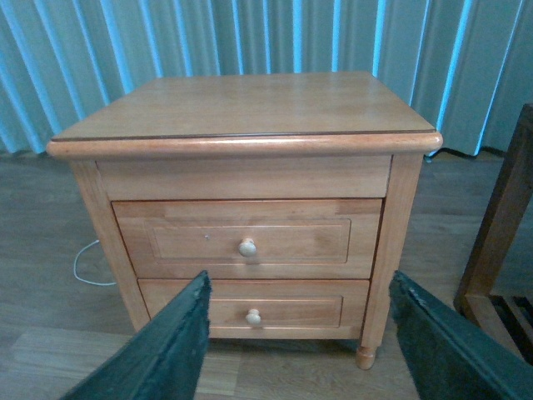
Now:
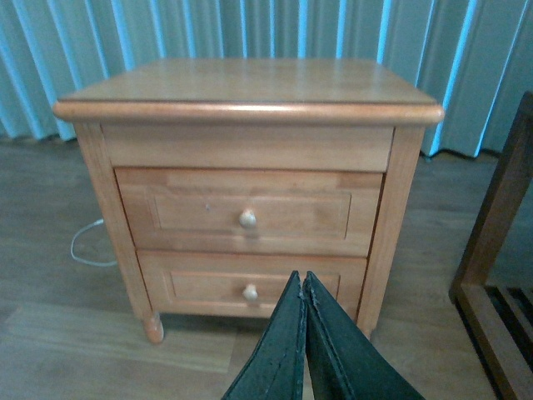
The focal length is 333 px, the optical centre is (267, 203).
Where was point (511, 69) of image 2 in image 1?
[510, 68]
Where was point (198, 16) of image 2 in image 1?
[192, 26]
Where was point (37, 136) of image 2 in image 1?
[37, 150]
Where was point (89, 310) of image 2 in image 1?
[94, 333]
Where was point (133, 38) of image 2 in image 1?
[128, 51]
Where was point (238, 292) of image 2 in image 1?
[241, 316]
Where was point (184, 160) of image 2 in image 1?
[181, 192]
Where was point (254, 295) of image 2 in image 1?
[257, 319]
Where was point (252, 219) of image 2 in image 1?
[252, 247]
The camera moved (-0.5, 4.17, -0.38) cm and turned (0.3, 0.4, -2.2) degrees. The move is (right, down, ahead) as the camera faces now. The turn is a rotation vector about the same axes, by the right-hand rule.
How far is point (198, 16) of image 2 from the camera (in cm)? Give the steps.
Match in image 1: (192, 26)
Lens distortion: small
With the camera's turn undone = (192, 26) rotated by (-0.3, -0.4, 2.2) degrees = (197, 25)
Parallax in y = 25 − 16 = 9 px, too small to triangulate
Estimated depth ≈ 129.4 cm
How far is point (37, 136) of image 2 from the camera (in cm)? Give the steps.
Match in image 1: (37, 150)
Lens distortion: small
With the camera's turn undone = (37, 150) rotated by (-0.3, -0.4, 2.2) degrees = (36, 143)
Parallax in y = 143 − 136 = 7 px, too small to triangulate
Estimated depth ≈ 166.9 cm
